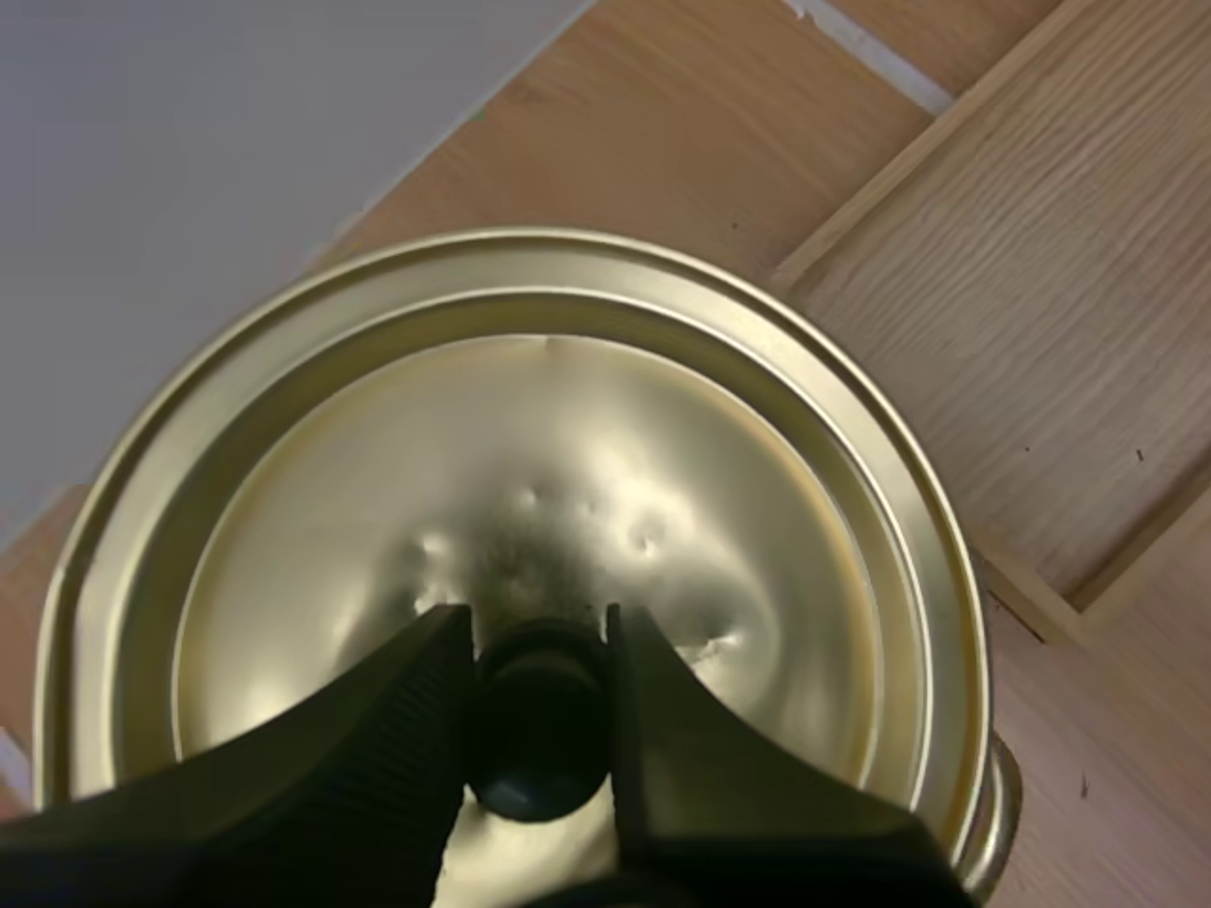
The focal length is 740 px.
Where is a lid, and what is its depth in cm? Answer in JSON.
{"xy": [519, 424], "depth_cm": 14.3}
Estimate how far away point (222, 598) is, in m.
0.139
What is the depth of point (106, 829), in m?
0.060
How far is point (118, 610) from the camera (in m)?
0.128
